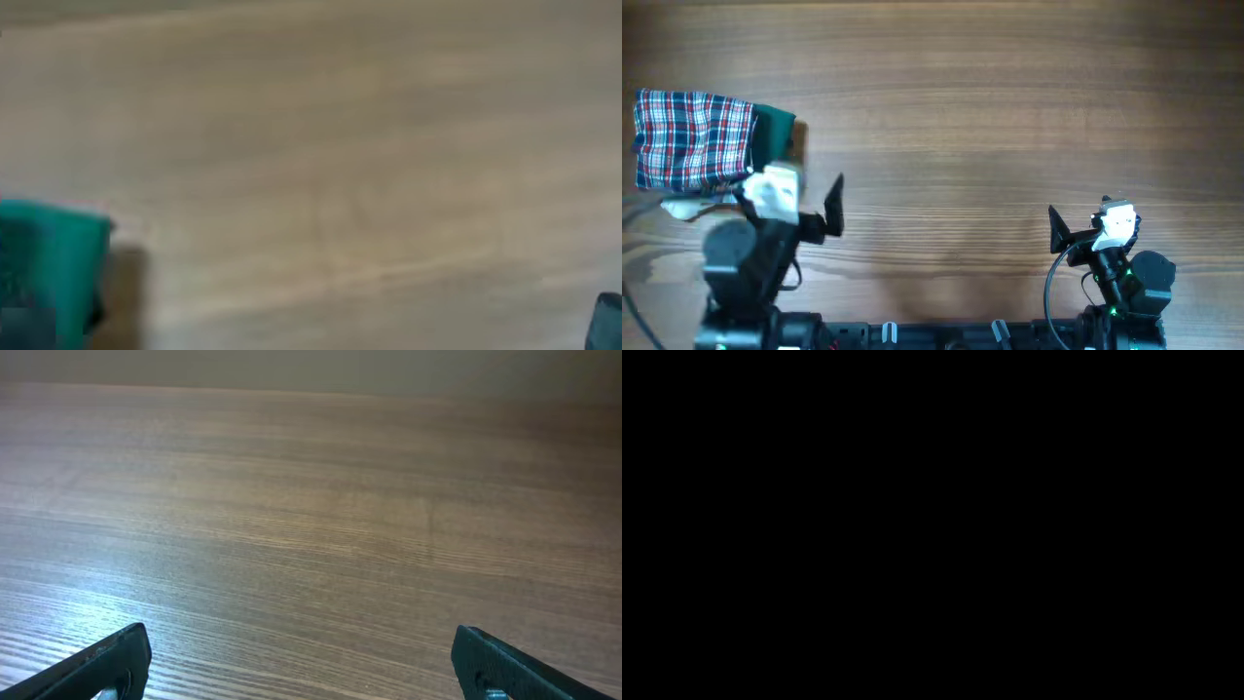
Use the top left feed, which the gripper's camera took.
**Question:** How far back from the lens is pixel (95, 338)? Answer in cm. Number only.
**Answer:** 37.8

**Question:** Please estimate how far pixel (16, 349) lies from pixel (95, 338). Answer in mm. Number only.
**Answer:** 318

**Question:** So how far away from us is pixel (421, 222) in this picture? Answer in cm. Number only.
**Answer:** 43.3

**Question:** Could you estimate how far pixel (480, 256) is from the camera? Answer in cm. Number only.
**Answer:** 41.2

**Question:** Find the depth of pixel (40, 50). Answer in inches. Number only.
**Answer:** 22.8

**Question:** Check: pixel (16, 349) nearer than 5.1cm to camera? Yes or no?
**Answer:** No.

